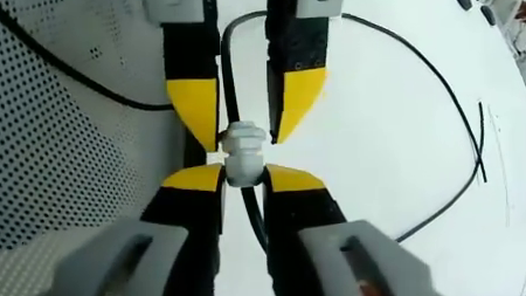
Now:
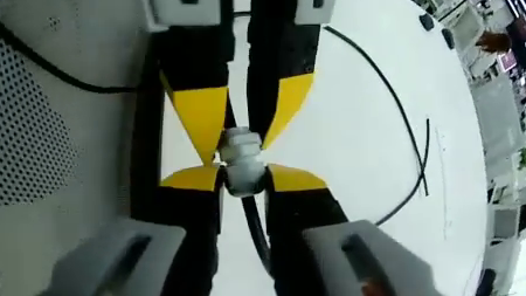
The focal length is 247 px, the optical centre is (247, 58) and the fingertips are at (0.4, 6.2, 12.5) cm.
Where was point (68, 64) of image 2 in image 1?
[115, 84]
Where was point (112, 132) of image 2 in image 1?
[165, 148]
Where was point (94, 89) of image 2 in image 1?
[144, 107]
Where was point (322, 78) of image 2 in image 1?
[364, 73]
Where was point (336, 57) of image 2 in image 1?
[376, 50]
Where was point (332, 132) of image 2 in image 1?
[381, 126]
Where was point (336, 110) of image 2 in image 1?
[383, 103]
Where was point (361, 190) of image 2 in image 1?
[417, 181]
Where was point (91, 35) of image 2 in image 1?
[134, 56]
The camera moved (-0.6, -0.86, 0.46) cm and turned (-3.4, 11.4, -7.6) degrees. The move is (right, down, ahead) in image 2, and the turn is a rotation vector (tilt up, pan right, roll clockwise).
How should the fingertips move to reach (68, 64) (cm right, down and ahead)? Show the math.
Same point in image 1: (115, 84)
Lens distortion: too large to triangulate
Estimated depth ≈ 17.8 cm
Right of the camera ≈ -15.9 cm
Down from the camera ≈ 0.6 cm
From the fingertips = (right, down, depth) − fingertips = (-15.9, 0.6, 17.8) − (0.4, 6.2, 12.5) = (-16.3, -5.6, 5.3) cm
If I closed now, would that point be between the fingertips? no
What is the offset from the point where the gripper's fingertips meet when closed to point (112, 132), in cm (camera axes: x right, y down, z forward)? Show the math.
Same point in image 1: (165, 148)
Lens distortion: too large to triangulate
Estimated depth ≈ 17.7 cm
Right of the camera ≈ -11.2 cm
Down from the camera ≈ 6.2 cm
From the fingertips = (right, down, depth) − fingertips = (-11.2, 6.2, 17.7) − (0.4, 6.2, 12.5) = (-11.6, 0.0, 5.2) cm
If I closed now, would that point be between the fingertips? no
